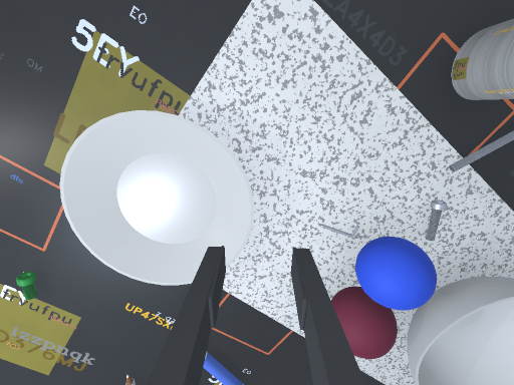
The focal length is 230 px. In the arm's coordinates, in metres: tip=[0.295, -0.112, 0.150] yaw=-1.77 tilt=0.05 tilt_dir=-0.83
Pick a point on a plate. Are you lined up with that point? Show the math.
Plate: pixel (155, 196)
Going straight down, the gripper lands at: (256, 191)
Offset right in the picture ≈ -0.097 m
Offset up in the picture ≈ -0.003 m
Picture right, in the arm's axes = (cos(yaw), sin(yaw)) = (cos(-1.77), sin(-1.77)) = (-0.198, -0.980)
Picture up, in the arm's axes = (-sin(yaw), cos(yaw)) = (0.980, -0.198)
Move = offset right × picture right + offset up × picture up = -0.097 × (-0.198, -0.980) + (-0.003) × (0.980, -0.198) = (0.016, 0.096) m
Goal = tip + move = (0.295, -0.112) + (0.016, 0.096) = (0.311, -0.016) m
Length of the move = √(0.016² + 0.096²) = 0.097 m
Lined up (within 0.02 m)? 0.097 ≥ 0.02, so no
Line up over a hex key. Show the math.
Hex key: pixel (340, 232)
Going straight down, the gripper lands at: (256, 191)
Offset right in the picture ≈ 0.088 m
Offset up in the picture ≈ -0.043 m
Picture right, in the arm's axes = (cos(yaw), sin(yaw)) = (cos(-1.77), sin(-1.77)) = (-0.198, -0.980)
Picture up, in the arm's axes = (-sin(yaw), cos(yaw)) = (0.980, -0.198)
Move = offset right × picture right + offset up × picture up = 0.088 × (-0.198, -0.980) + (-0.043) × (0.980, -0.198) = (-0.060, -0.078) m
Goal = tip + move = (0.295, -0.112) + (-0.060, -0.078) = (0.235, -0.190) m
Length of the move = √((-0.060)² + (-0.078)²) = 0.098 m
Already lined up (within 0.02 m)? 0.098 ≥ 0.02, so no
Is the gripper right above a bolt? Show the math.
Bolt: pixel (435, 219)
Going straight down, the gripper lands at: (256, 191)
Offset right in the picture ≈ 0.179 m
Offset up in the picture ≈ -0.025 m
Picture right, in the arm's axes = (cos(yaw), sin(yaw)) = (cos(-1.77), sin(-1.77)) = (-0.198, -0.980)
Picture up, in the arm's axes = (-sin(yaw), cos(yaw)) = (0.980, -0.198)
Move = offset right × picture right + offset up × picture up = 0.179 × (-0.198, -0.980) + (-0.025) × (0.980, -0.198) = (-0.060, -0.170) m
Goal = tip + move = (0.295, -0.112) + (-0.060, -0.170) = (0.235, -0.282) m
Length of the move = √((-0.060)² + (-0.170)²) = 0.180 m
Lined up (within 0.02 m)? 0.180 ≥ 0.02, so no
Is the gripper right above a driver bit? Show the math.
Driver bit: pixel (482, 151)
Going straight down, the gripper lands at: (256, 191)
Offset right in the picture ≈ 0.206 m
Offset up in the picture ≈ 0.042 m
Picture right, in the arm's axes = (cos(yaw), sin(yaw)) = (cos(-1.77), sin(-1.77)) = (-0.198, -0.980)
Picture up, in the arm's axes = (-sin(yaw), cos(yaw)) = (0.980, -0.198)
Move = offset right × picture right + offset up × picture up = 0.206 × (-0.198, -0.980) + 0.042 × (0.980, -0.198) = (0.000, -0.210) m
Goal = tip + move = (0.295, -0.112) + (0.000, -0.210) = (0.295, -0.322) m
Length of the move = √(0.000² + (-0.210)²) = 0.210 m
Lined up (within 0.02 m)? 0.210 ≥ 0.02, so no
